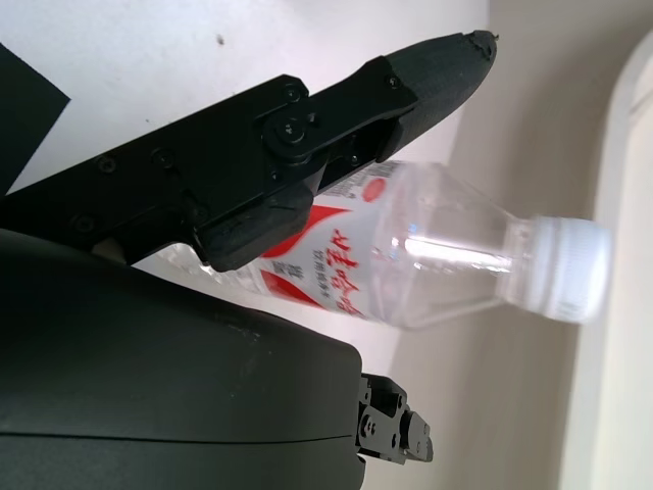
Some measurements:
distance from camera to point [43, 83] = 13.0 cm
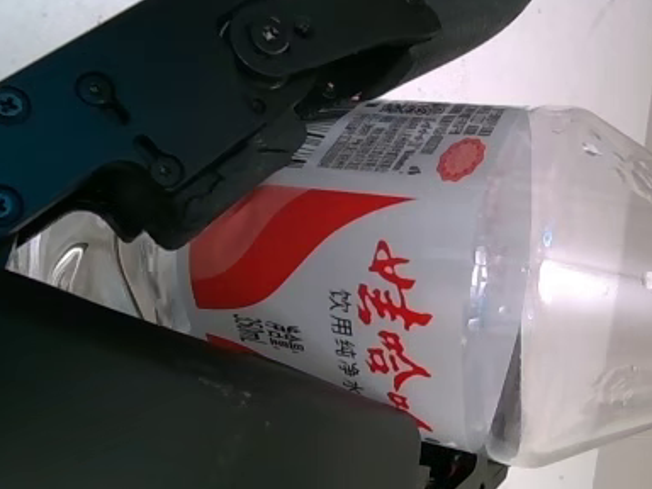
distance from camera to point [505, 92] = 39.3 cm
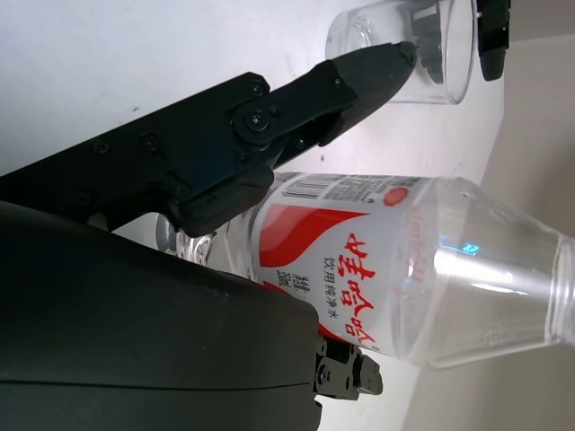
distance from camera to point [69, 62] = 12.7 cm
